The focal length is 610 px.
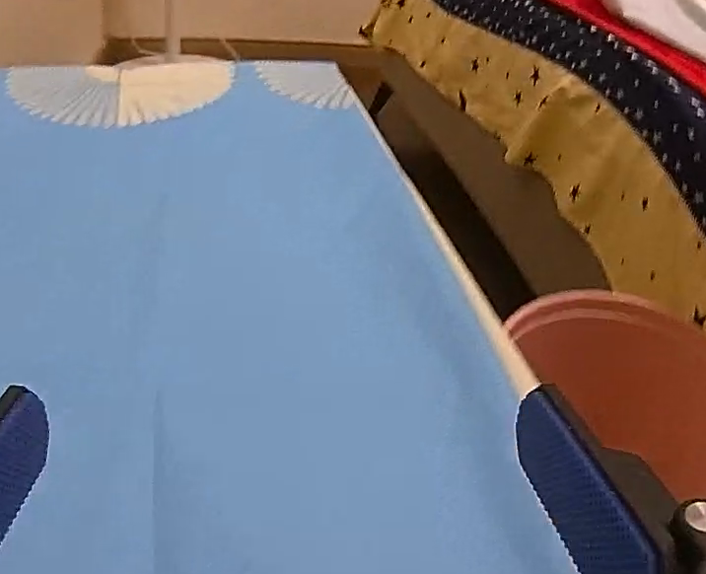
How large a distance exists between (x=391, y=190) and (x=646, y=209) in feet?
0.834

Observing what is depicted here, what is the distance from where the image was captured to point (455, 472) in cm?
28.4

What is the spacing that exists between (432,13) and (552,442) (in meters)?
1.085

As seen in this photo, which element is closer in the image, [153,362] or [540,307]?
[153,362]

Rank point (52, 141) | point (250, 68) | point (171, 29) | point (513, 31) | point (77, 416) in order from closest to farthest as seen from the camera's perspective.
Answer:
point (77, 416) < point (52, 141) < point (250, 68) < point (513, 31) < point (171, 29)

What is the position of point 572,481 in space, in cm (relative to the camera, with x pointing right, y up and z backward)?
(3.6, -3.2, -9.0)

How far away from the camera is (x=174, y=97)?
59.9cm

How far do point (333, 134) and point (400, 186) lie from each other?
0.110 m

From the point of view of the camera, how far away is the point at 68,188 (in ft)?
1.442

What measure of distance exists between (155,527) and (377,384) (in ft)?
0.457

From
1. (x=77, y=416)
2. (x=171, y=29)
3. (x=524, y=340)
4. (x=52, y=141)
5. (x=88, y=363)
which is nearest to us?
(x=77, y=416)

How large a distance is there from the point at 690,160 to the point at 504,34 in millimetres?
411

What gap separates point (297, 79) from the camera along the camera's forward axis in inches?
26.13

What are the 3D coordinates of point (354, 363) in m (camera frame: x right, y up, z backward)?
(0.001, -0.042, -0.335)

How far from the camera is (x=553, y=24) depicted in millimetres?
684

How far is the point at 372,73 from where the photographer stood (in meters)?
1.714

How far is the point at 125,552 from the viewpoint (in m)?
0.226

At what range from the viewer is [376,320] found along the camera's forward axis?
0.365 m

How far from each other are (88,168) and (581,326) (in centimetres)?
43.1

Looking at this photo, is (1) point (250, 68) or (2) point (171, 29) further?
(2) point (171, 29)

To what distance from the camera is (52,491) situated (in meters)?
0.239

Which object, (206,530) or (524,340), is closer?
(206,530)

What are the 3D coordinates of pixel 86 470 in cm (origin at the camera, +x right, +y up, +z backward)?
(-12.0, -8.8, -25.2)
